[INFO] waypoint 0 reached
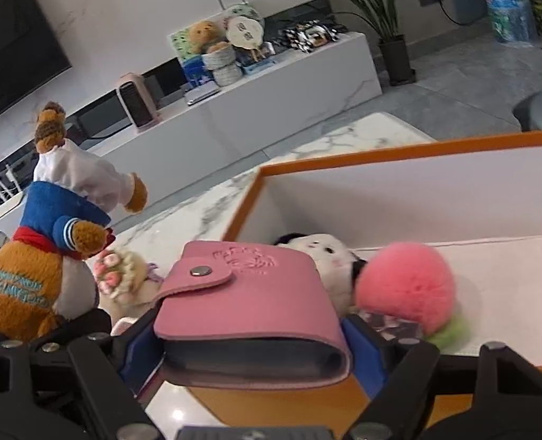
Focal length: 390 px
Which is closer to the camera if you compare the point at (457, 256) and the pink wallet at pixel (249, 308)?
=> the pink wallet at pixel (249, 308)
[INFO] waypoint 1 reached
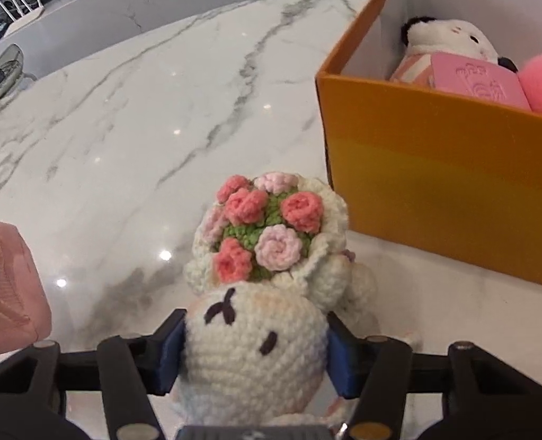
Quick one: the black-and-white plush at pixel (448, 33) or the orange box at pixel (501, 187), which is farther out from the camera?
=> the black-and-white plush
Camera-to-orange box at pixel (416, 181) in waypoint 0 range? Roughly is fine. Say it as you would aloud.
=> thirty-four centimetres
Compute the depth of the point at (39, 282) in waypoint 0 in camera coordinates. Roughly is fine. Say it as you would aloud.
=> fifteen centimetres
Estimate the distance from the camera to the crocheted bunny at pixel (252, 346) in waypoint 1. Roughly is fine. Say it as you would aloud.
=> eleven centimetres
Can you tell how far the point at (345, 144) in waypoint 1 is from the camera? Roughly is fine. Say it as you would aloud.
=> twenty centimetres
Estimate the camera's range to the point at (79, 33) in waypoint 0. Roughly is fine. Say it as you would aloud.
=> one hundred forty-nine centimetres
